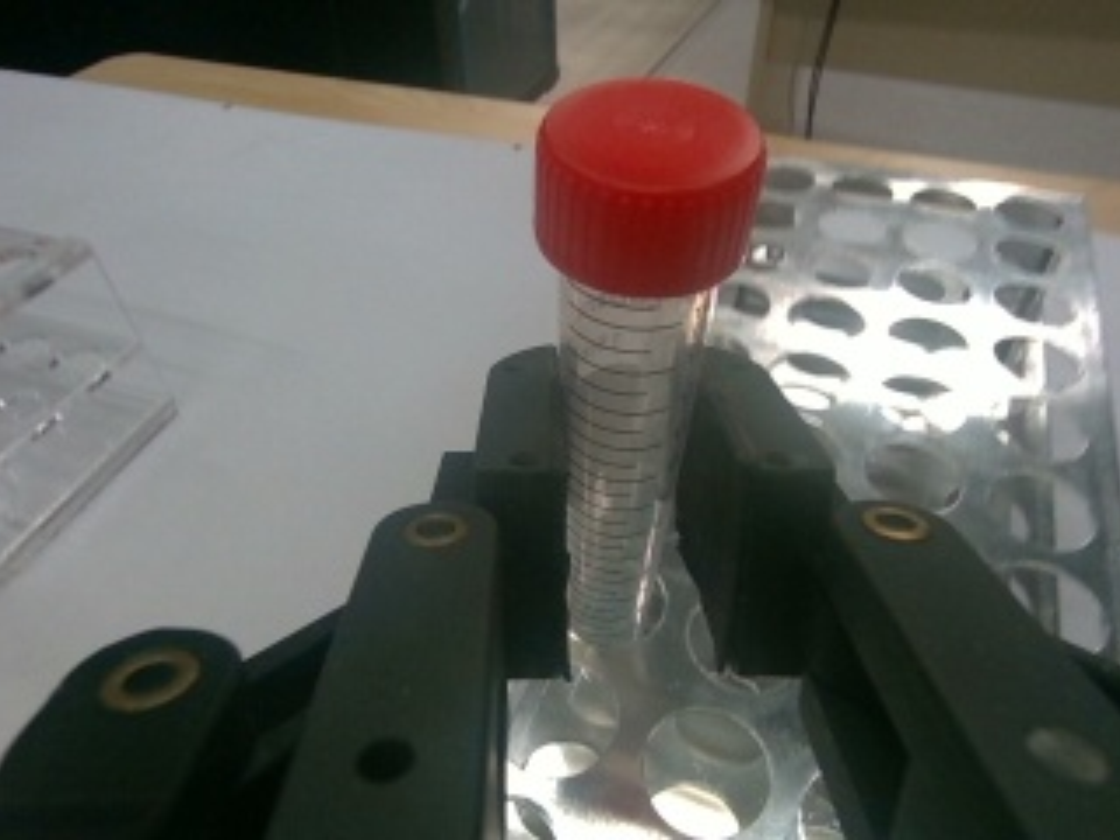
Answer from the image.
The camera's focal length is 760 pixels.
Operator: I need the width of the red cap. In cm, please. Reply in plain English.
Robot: The physical width of the red cap comes out to 1.8 cm.
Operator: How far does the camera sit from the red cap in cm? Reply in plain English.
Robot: The camera sees the red cap at a depth of 6.0 cm.
